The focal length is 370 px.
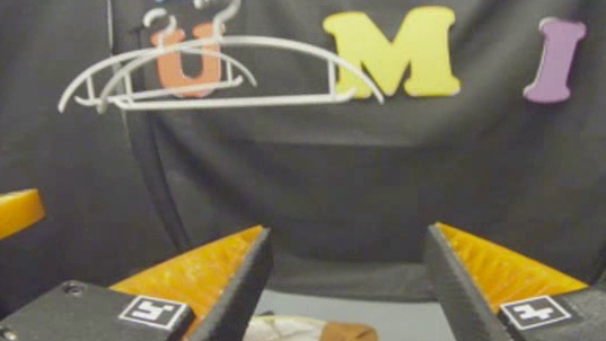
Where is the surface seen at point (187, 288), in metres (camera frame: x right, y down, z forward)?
(-0.038, 0.044, 0.112)

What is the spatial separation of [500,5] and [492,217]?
81.6cm

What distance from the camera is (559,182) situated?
3.368ft

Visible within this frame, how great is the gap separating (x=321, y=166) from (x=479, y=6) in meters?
0.854

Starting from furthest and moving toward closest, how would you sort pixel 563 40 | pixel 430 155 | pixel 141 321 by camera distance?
pixel 430 155
pixel 563 40
pixel 141 321

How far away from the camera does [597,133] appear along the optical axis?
0.915 meters

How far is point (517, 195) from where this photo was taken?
111.0cm

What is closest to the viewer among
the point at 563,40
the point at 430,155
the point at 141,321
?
the point at 141,321

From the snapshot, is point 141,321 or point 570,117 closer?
point 141,321

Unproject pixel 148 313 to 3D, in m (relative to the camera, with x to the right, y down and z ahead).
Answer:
(-0.042, 0.044, 0.086)

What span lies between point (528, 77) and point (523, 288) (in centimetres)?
113.2

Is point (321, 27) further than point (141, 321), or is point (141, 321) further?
point (321, 27)

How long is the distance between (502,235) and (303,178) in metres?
0.796

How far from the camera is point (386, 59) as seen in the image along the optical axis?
3.767ft

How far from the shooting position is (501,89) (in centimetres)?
101.2

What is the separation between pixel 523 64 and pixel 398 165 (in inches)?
22.51

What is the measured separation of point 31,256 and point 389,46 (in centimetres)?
149.6

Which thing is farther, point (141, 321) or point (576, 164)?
point (576, 164)

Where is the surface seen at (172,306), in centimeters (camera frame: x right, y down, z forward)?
(-3.6, 4.3, 9.1)

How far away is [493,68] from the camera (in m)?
1.004

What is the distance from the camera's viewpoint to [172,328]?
0.081 m

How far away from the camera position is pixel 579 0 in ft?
2.624

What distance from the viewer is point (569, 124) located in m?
0.955
